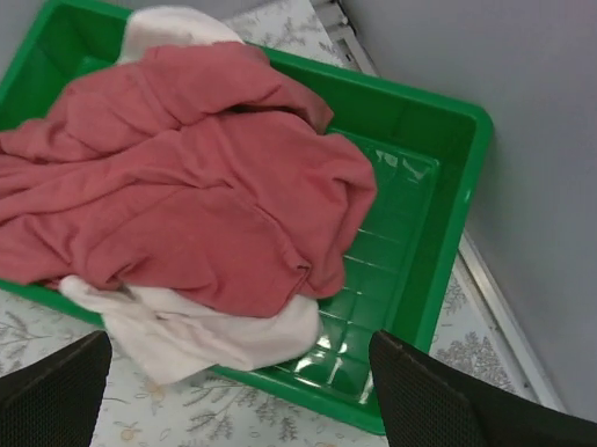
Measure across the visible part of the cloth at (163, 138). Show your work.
True size ≈ 16.5 cm
Endpoints: (142, 285), (177, 47)
Size in the image = √((177 - 142)² + (285 - 47)²) = 241 px
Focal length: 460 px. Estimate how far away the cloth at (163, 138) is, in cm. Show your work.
Depth = focal length × true size / size in the image = 460 × 16.5 / 241 = 31.5 cm
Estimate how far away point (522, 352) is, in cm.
35.2
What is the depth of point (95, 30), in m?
0.392
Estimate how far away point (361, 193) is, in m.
0.319
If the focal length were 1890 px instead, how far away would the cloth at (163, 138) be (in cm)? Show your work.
Depth = focal length × true size / size in the image = 1890 × 16.5 / 241 = 129.4 cm
